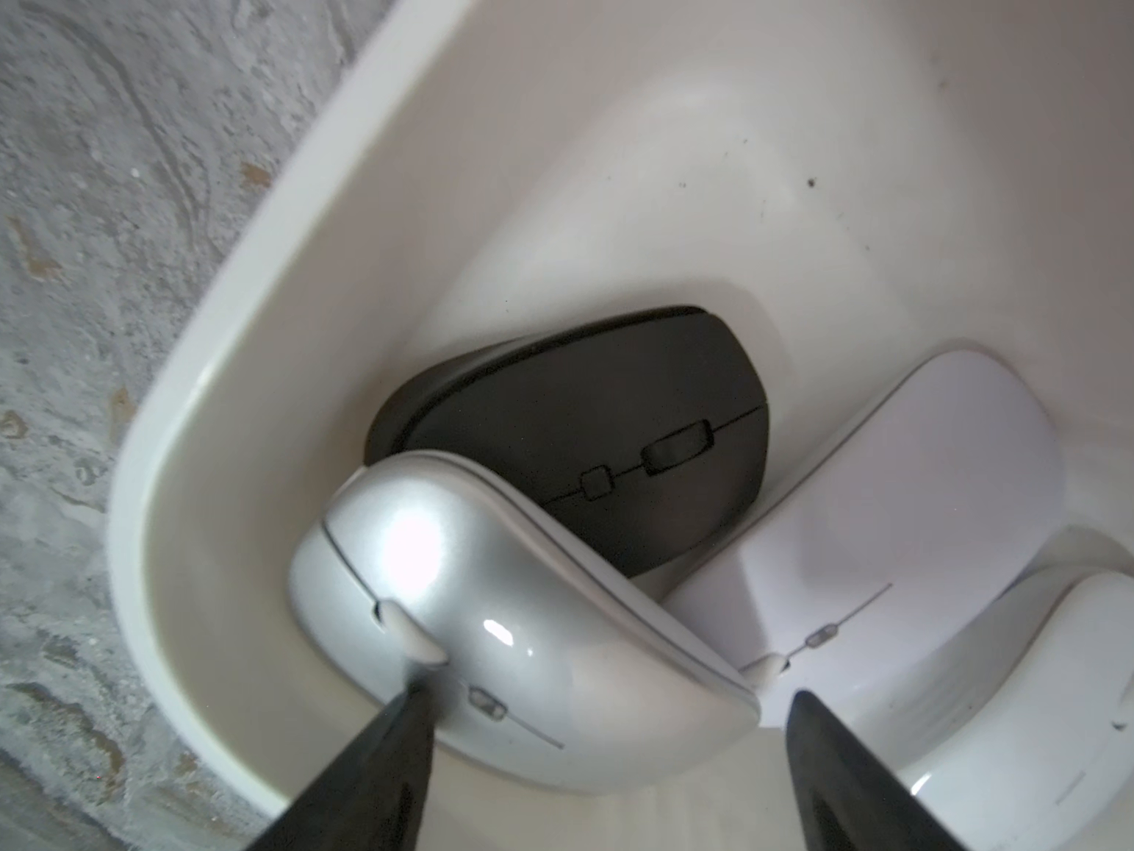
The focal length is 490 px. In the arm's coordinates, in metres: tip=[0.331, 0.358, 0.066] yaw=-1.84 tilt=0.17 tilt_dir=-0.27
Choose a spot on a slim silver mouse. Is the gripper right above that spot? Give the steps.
Slim silver mouse: at (449, 590)
Going straight down, the gripper lands at: (613, 717)
Error right in the picture ≈ -0.029 m
Error up in the picture ≈ 0.027 m
Picture right, in the arm's axes = (cos(yaw), sin(yaw)) = (cos(-1.84), sin(-1.84)) = (-0.266, -0.964)
Picture up, in the arm's axes = (-sin(yaw), cos(yaw)) = (0.964, -0.266)
Move = error right · picture right + error up · picture up = -0.029 · (-0.266, -0.964) + 0.027 · (0.964, -0.266) = (0.034, 0.021) m
Target = tip + move = (0.331, 0.358) + (0.034, 0.021) = (0.365, 0.379) m
Distance to move = √(0.034² + 0.021²) = 0.040 m
Lined up (within 0.02 m)? 0.040 ≥ 0.02, so no
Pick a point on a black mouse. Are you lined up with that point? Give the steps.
Black mouse: at (616, 415)
Going straight down, the gripper lands at: (613, 717)
Error right in the picture ≈ 0.000 m
Error up in the picture ≈ 0.050 m
Picture right, in the arm's axes = (cos(yaw), sin(yaw)) = (cos(-1.84), sin(-1.84)) = (-0.266, -0.964)
Picture up, in the arm's axes = (-sin(yaw), cos(yaw)) = (0.964, -0.266)
Move = error right · picture right + error up · picture up = 0.000 · (-0.266, -0.964) + 0.050 · (0.964, -0.266) = (0.048, -0.013) m
Target = tip + move = (0.331, 0.358) + (0.048, -0.013) = (0.379, 0.345) m
Distance to move = √(0.048² + (-0.013)²) = 0.050 m
Lined up (within 0.02 m)? 0.050 ≥ 0.02, so no
